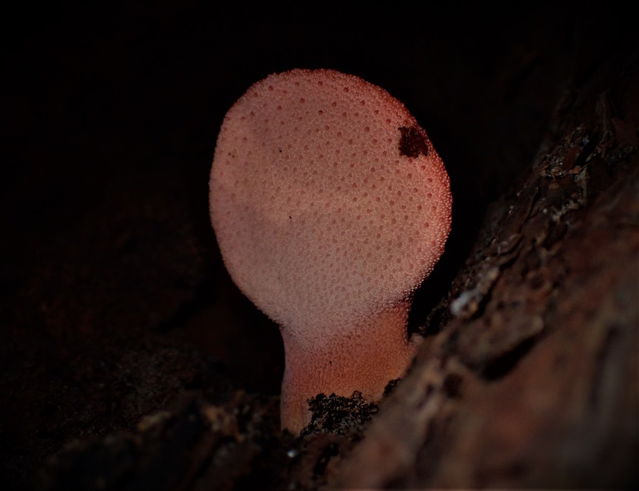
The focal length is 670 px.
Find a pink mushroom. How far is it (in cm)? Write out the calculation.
Pixel: (329, 225)
Endpoints: (312, 72), (347, 393)
Apparent size = √((347 - 312)² + (393 - 72)²) = 323 px
Physical size ≈ 4.7 cm
Distance = focal length · physical size / apparent size = 670 · 4.7 / 323 = 9.7 cm
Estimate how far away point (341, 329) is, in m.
0.101
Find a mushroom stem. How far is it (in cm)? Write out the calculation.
Pixel: (344, 363)
Endpoints: (282, 398), (405, 330)
Apparent size = √((405 - 282)² + (398 - 330)²) = 141 px
Physical size ≈ 2.1 cm
Distance = focal length · physical size / apparent size = 670 · 2.1 / 141 = 10.0 cm
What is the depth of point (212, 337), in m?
0.125
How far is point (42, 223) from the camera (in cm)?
12.3
